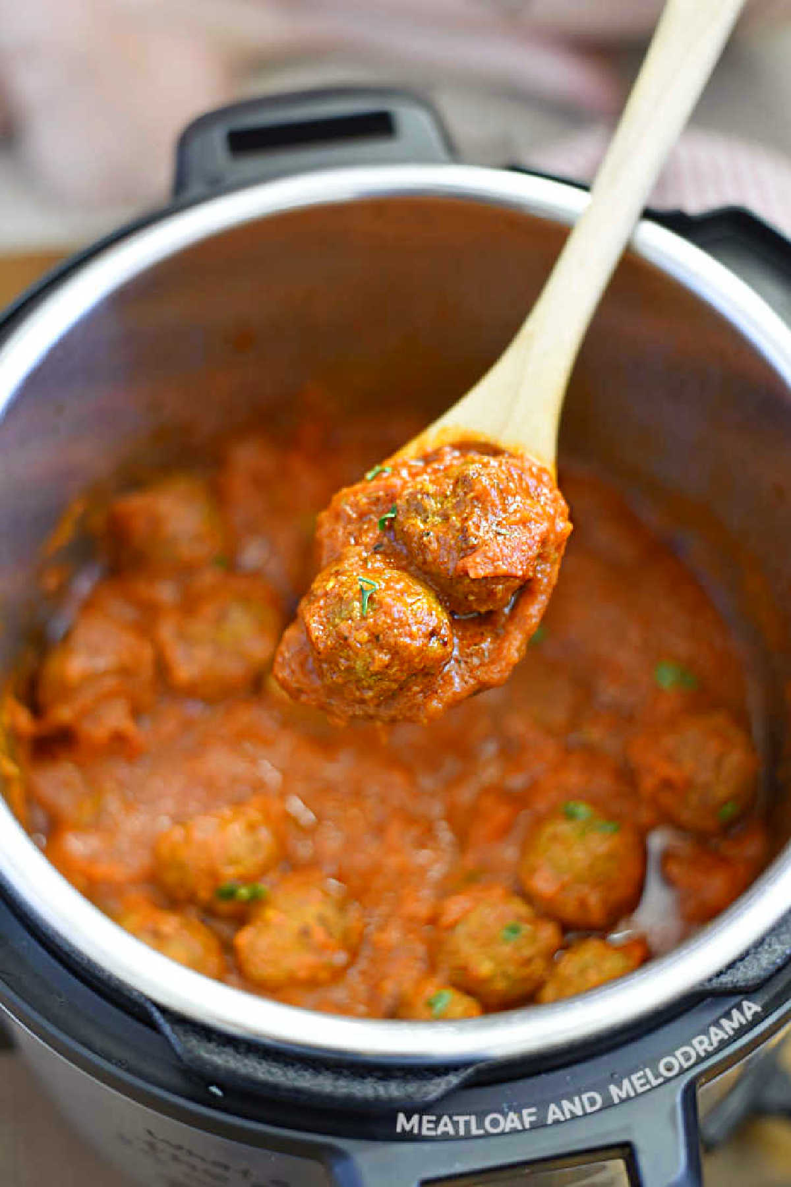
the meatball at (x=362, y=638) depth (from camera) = 364 mm.
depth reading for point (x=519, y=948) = 413 mm.
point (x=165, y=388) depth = 474 mm.
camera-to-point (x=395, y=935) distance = 429 mm.
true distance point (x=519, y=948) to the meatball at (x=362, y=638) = 91 mm.
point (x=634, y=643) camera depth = 474 mm.
